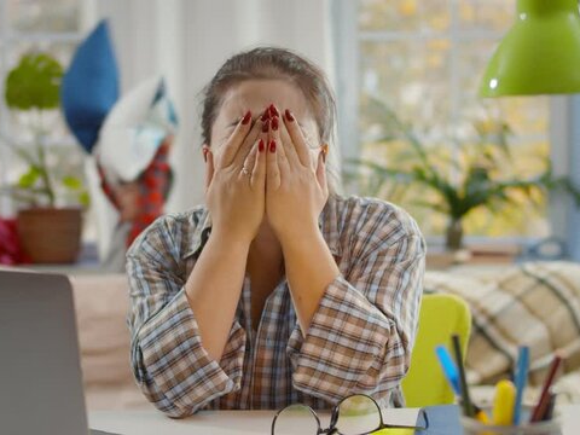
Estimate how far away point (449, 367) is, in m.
1.06
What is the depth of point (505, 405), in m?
1.01
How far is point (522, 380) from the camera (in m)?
1.00
